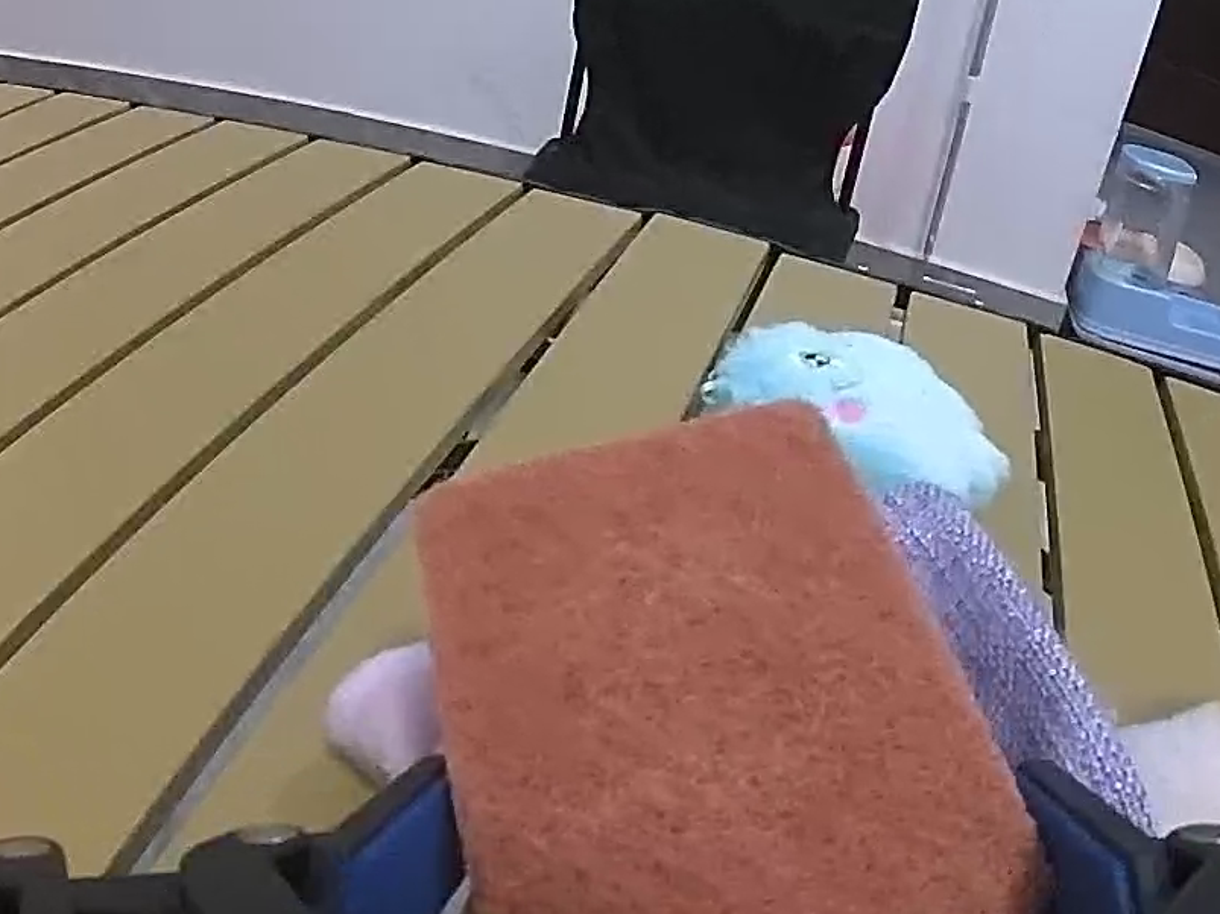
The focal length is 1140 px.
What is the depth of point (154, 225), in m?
0.406
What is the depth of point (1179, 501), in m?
0.391
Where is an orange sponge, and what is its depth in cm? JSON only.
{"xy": [745, 820], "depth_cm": 12.9}
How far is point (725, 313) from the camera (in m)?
0.437
